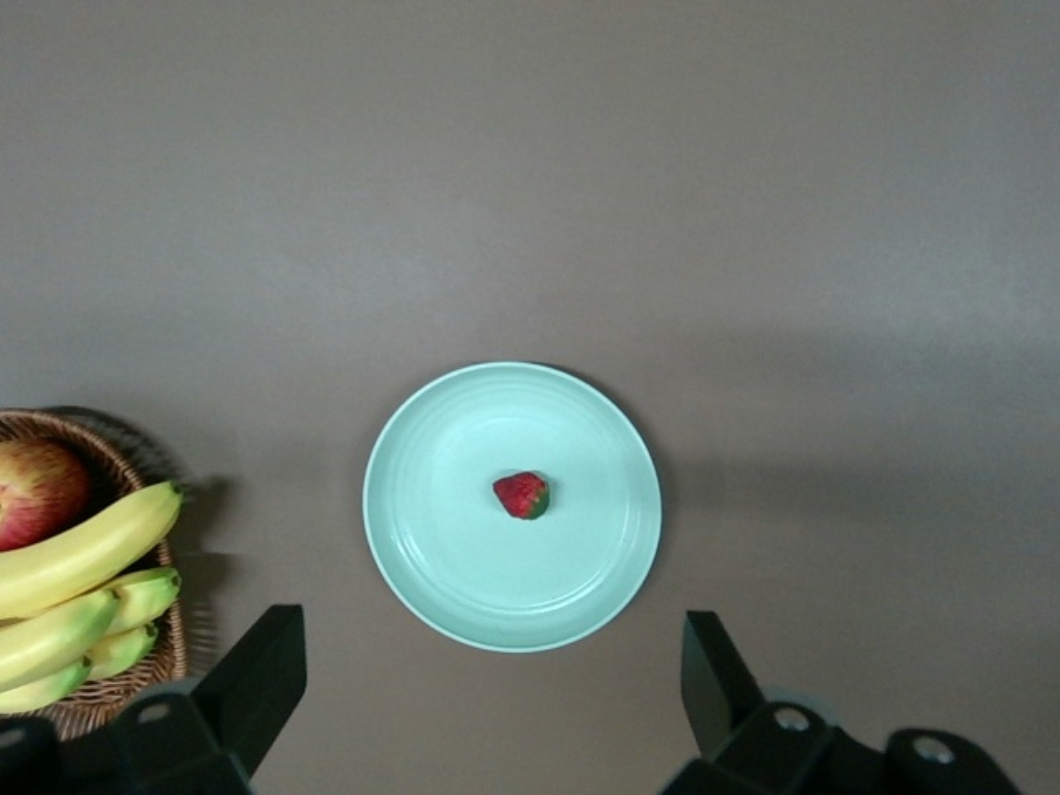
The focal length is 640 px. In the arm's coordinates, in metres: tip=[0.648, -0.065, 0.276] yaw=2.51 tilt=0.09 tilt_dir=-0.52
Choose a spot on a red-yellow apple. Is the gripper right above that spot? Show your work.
Red-yellow apple: pixel (33, 491)
Going straight down, the gripper lands at: (555, 456)
Error right in the image ≈ -0.334 m
Error up in the image ≈ -0.013 m
Image right, in the arm's axes = (cos(yaw), sin(yaw)) = (cos(2.51), sin(2.51)) = (-0.807, 0.590)
Image up, in the arm's axes = (-sin(yaw), cos(yaw)) = (-0.590, -0.807)
Move = error right * image right + error up * image up = -0.334 * (-0.807, 0.590) + (-0.013) * (-0.590, -0.807) = (0.277, -0.187) m
Target = tip + move = (0.648, -0.065) + (0.277, -0.187) = (0.925, -0.252) m
Distance to move = sqrt(0.277^2 + (-0.187)^2) = 0.334 m
Lined up (within 0.02 m)? 0.334 >= 0.02, so no
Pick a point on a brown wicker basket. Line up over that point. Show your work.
Brown wicker basket: pixel (151, 671)
Going straight down, the gripper lands at: (555, 456)
Error right in the image ≈ -0.309 m
Error up in the image ≈ -0.165 m
Image right, in the arm's axes = (cos(yaw), sin(yaw)) = (cos(2.51), sin(2.51)) = (-0.807, 0.590)
Image up, in the arm's axes = (-sin(yaw), cos(yaw)) = (-0.590, -0.807)
Move = error right * image right + error up * image up = -0.309 * (-0.807, 0.590) + (-0.165) * (-0.590, -0.807) = (0.347, -0.049) m
Target = tip + move = (0.648, -0.065) + (0.347, -0.049) = (0.995, -0.114) m
Distance to move = sqrt(0.347^2 + (-0.049)^2) = 0.350 m
Lined up before moving (within 0.02 m)? 0.350 >= 0.02, so no
